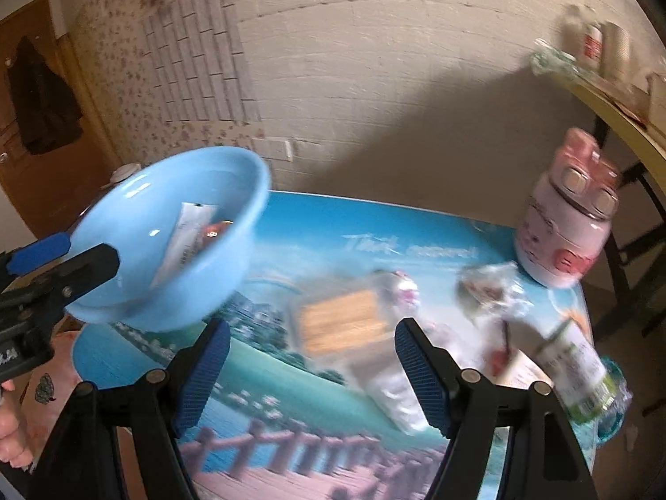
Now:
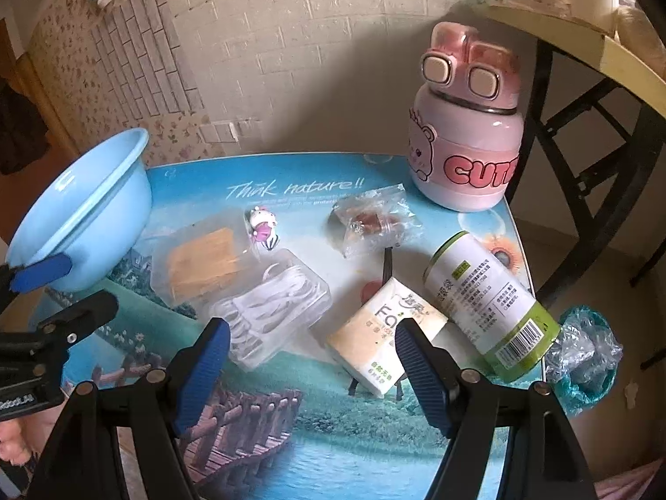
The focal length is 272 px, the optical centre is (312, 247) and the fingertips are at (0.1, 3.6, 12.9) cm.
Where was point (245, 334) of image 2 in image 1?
[418, 404]
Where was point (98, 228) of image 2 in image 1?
[214, 267]
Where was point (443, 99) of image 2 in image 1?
[566, 202]
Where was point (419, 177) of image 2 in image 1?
[528, 257]
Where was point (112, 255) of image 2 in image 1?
[216, 296]
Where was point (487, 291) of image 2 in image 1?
[582, 363]
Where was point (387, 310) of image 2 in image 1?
[519, 377]
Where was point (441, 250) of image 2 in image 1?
[557, 333]
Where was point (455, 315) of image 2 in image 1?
[557, 378]
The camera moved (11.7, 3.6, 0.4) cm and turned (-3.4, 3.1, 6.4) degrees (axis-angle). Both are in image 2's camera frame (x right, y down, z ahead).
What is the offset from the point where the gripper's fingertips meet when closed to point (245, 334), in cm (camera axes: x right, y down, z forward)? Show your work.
In image 1: (418, 404)
Lens distortion: too large to triangulate
Depth ≈ 16.0 cm
Right of the camera ≈ -4.2 cm
Down from the camera ≈ 5.4 cm
Offset = (right, down, depth) - fingertips = (-4.2, 5.4, 16.0) - (0.1, 3.6, 12.9) = (-4.3, 1.8, 3.1) cm
If I closed now, would that point be between the fingertips? no
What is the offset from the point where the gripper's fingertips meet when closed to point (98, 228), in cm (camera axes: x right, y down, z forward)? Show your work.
In image 1: (214, 267)
Lens distortion: too large to triangulate
Depth ≈ 19.8 cm
Right of the camera ≈ -20.3 cm
Down from the camera ≈ -1.9 cm
Offset = (right, down, depth) - fingertips = (-20.3, -1.9, 19.8) - (0.1, 3.6, 12.9) = (-20.4, -5.5, 6.9) cm
If I closed now, would that point be between the fingertips? no
